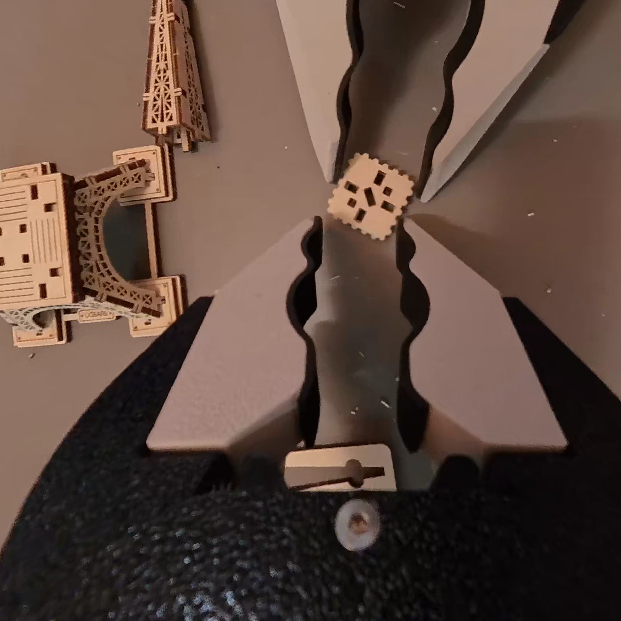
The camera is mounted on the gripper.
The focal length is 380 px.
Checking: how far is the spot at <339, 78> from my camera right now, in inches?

~4.3 inches

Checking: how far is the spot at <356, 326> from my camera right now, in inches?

~6.4 inches

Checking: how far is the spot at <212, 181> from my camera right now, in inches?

~6.7 inches

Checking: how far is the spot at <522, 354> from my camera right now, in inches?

~3.0 inches

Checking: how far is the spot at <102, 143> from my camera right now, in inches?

~7.1 inches

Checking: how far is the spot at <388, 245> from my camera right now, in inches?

~6.0 inches

